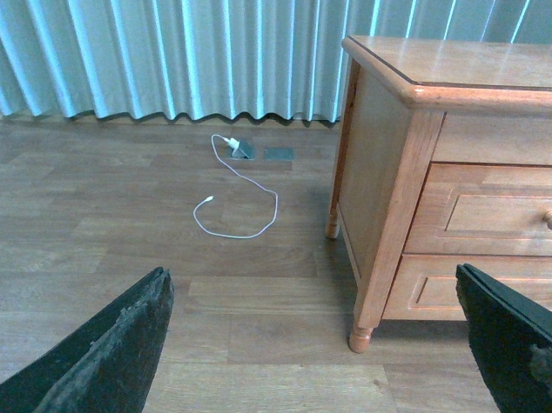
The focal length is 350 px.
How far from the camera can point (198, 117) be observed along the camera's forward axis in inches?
69.52

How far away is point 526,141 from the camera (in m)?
0.414

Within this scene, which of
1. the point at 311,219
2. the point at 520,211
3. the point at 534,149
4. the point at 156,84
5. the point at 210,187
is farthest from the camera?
the point at 156,84

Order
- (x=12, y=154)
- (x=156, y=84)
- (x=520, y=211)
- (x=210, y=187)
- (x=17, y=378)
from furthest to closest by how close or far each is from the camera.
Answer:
(x=156, y=84) > (x=12, y=154) > (x=210, y=187) > (x=520, y=211) > (x=17, y=378)

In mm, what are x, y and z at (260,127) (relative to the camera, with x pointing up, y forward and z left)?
(404, 1783, 78)

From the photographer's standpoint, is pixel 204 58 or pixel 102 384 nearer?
pixel 102 384

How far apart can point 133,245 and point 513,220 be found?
2.807 ft

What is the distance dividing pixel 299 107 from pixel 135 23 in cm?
84.8

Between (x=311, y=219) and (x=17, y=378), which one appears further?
(x=311, y=219)

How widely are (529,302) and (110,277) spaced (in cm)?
89.7

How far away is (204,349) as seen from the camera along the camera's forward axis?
671mm

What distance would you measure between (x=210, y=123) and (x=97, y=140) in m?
0.541

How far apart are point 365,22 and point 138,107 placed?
45.17 inches

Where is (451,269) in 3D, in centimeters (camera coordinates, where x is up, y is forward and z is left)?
(-9.8, 52.9, -26.9)

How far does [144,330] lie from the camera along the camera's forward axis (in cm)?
8.1

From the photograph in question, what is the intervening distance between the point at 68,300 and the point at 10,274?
200 mm

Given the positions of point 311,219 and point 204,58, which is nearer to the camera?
point 311,219

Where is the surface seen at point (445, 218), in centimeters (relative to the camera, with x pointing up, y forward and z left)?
(-1.7, 47.8, -23.4)

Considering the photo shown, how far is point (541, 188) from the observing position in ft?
1.486

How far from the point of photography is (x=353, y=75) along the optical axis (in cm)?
70.4

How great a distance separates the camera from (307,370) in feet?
2.084

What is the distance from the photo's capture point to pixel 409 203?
1.508ft

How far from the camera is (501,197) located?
0.460 m
